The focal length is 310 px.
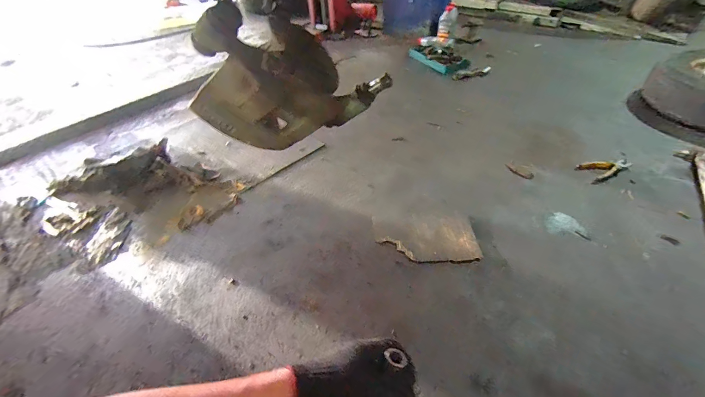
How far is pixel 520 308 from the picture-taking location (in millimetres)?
834

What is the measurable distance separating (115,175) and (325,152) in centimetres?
85.9

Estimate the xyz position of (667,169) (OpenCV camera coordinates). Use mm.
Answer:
(1234, -115, 1216)

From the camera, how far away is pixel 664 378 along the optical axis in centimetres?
69.5

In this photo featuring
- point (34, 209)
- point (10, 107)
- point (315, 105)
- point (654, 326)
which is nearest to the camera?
point (315, 105)

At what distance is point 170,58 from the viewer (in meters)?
2.287

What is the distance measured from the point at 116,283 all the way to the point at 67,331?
0.155 m

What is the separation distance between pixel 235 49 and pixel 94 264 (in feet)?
3.513

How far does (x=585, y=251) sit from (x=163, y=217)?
1436 millimetres

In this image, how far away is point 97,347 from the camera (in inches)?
31.78

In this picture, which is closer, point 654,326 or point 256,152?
point 654,326

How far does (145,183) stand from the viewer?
1.244 metres

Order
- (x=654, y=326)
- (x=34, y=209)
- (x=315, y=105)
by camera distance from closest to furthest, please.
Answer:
1. (x=315, y=105)
2. (x=654, y=326)
3. (x=34, y=209)

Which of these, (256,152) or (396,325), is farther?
(256,152)

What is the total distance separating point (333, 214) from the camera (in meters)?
1.121

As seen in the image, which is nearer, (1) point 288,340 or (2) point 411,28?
(1) point 288,340

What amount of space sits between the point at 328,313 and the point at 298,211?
16.61 inches

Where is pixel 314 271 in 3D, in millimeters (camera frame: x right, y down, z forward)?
(-116, 221, 940)

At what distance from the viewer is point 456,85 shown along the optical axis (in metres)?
1.923

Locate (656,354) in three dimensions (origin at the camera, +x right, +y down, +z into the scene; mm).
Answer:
(726, 371, 741)

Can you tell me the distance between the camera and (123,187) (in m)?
1.233

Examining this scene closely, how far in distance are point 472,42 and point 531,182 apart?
171.3 cm

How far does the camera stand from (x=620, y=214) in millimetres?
1064
